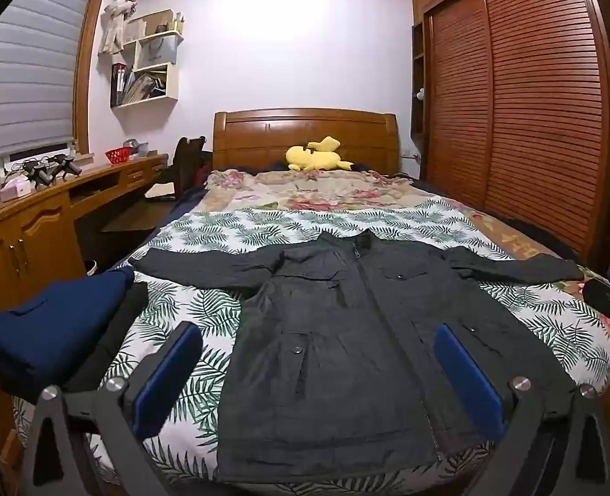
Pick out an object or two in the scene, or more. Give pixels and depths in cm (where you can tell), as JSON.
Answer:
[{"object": "dark jacket", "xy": [345, 341], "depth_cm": 41.7}, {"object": "bed", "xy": [561, 328]}]

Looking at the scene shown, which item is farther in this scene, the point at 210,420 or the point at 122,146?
the point at 122,146

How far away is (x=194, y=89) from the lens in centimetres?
185.1

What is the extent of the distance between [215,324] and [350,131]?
1.927 meters

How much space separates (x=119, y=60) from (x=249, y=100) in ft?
4.029

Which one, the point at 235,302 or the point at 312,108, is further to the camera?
the point at 312,108

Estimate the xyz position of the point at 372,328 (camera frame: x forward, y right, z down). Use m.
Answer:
(0.454, 0.115, 0.139)

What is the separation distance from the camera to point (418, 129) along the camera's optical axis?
2.020 m

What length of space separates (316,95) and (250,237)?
64.51 inches

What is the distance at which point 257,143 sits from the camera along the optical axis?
77.67 inches

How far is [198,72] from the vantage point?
70.73 inches

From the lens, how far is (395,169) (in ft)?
6.990

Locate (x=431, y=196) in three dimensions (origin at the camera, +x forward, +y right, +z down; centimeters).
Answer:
(118.9, 59.0, -24.1)

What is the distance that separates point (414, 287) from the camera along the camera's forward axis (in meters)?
0.577

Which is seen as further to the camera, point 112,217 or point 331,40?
point 331,40

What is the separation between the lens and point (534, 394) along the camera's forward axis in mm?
52

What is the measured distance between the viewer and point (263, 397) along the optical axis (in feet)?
0.980

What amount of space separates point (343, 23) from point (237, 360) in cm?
247.2
